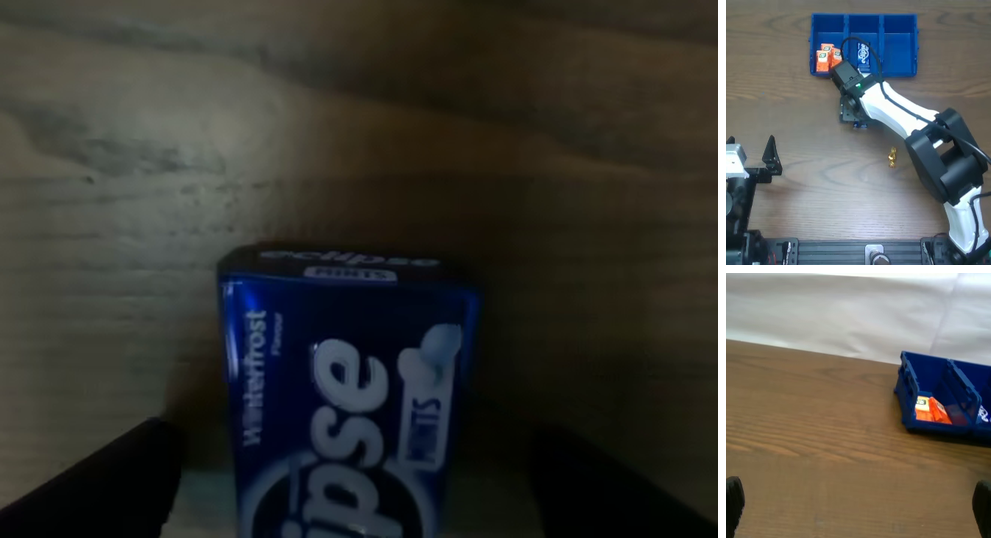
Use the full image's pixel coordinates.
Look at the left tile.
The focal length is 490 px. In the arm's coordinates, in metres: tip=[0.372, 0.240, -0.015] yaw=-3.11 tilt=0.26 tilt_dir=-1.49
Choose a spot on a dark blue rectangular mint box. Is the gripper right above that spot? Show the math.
Dark blue rectangular mint box: pixel (348, 395)
Going straight down, the gripper lands at: (360, 424)
Error right in the picture ≈ -0.001 m
Error up in the picture ≈ 0.021 m
Picture right, in the arm's axes = (cos(yaw), sin(yaw)) = (cos(-3.11), sin(-3.11)) = (-1.000, -0.032)
Picture up, in the arm's axes = (-sin(yaw), cos(yaw)) = (0.032, -1.000)
Move = error right * picture right + error up * picture up = -0.001 * (-1.000, -0.032) + 0.021 * (0.032, -1.000) = (0.002, -0.021) m
New position = tip + move = (0.372, 0.240) + (0.002, -0.021) = (0.374, 0.219) m
Distance to move = sqrt(0.002^2 + (-0.021)^2) = 0.021 m
Lined up (within 0.02 m)? 0.021 >= 0.02, so no
